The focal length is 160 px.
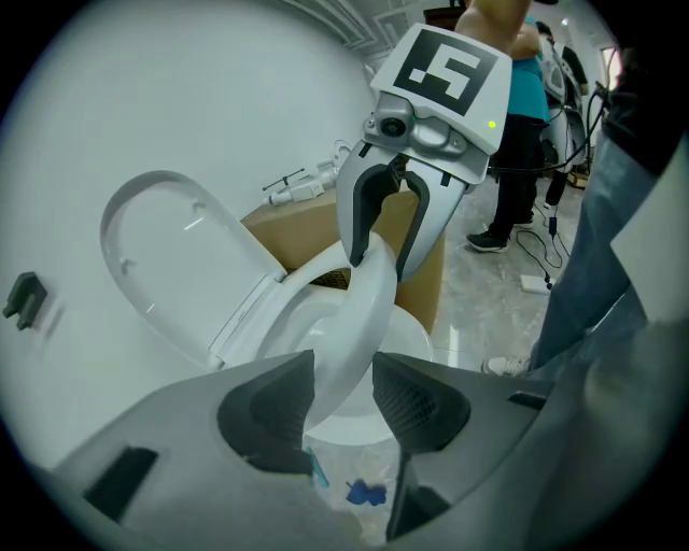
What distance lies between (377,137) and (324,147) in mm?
1353

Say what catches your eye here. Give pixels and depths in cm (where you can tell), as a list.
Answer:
- blue scrap [365, 494]
- seat [361, 307]: 12.1 cm
- open lid [173, 259]
- cardboard box [285, 231]: 47.0 cm

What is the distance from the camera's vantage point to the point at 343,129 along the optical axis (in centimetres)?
129.3

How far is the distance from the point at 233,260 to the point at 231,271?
35mm

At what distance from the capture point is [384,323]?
117 millimetres

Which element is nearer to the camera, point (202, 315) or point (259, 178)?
point (202, 315)

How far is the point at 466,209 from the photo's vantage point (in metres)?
1.284

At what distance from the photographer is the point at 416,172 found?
10.2cm

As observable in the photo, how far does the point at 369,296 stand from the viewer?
12.2 centimetres

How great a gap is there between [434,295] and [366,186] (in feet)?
1.372

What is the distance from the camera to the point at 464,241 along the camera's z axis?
1017 mm

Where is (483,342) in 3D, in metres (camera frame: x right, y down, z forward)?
(0.627, 0.316, 0.571)

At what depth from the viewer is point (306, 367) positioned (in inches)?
3.45

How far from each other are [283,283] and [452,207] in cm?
52.6

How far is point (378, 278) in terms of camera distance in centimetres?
12.7

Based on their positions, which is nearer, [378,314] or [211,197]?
[378,314]

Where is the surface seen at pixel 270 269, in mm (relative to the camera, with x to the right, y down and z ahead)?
(-259, -12, 537)

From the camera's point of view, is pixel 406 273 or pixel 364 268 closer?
pixel 406 273
